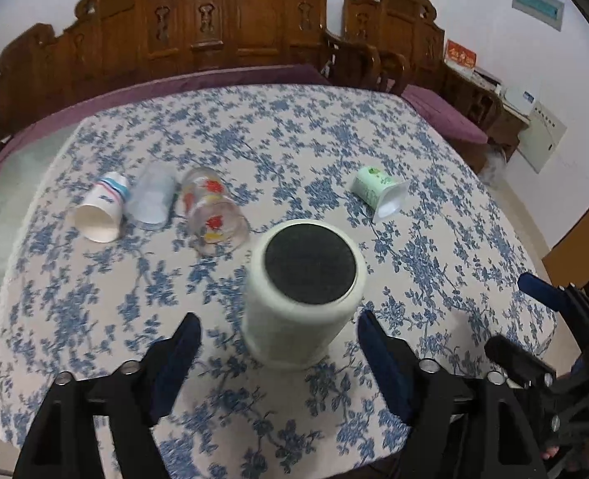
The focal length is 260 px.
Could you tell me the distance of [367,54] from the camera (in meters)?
0.689

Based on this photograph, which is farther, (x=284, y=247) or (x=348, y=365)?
(x=348, y=365)

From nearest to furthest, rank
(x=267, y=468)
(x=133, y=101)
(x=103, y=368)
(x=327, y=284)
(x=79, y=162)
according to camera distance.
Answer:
(x=327, y=284) → (x=267, y=468) → (x=103, y=368) → (x=79, y=162) → (x=133, y=101)

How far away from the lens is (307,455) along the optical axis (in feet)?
0.571

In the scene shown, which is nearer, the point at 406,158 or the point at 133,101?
the point at 406,158

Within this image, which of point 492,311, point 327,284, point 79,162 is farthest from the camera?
point 79,162

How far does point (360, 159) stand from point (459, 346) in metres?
0.346

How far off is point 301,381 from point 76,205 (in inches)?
17.01

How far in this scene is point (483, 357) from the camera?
24.2cm

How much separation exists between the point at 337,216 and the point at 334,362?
0.193 m

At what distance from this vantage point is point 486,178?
4.564 ft

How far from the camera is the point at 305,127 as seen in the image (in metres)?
0.486

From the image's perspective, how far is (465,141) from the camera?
94.5 cm

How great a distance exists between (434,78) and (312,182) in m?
1.545

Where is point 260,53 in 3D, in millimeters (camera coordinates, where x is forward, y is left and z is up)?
(1018, 156, 929)

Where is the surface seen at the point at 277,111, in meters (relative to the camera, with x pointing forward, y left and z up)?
(0.519, 0.035, 0.284)

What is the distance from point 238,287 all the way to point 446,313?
0.261 meters

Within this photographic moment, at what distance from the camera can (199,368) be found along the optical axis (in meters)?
0.213

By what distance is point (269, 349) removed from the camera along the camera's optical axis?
18.0cm

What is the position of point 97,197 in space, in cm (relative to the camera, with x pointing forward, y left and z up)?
(24.8, 24.6, 5.6)

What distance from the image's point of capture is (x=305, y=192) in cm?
37.0

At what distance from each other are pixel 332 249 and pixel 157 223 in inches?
10.29
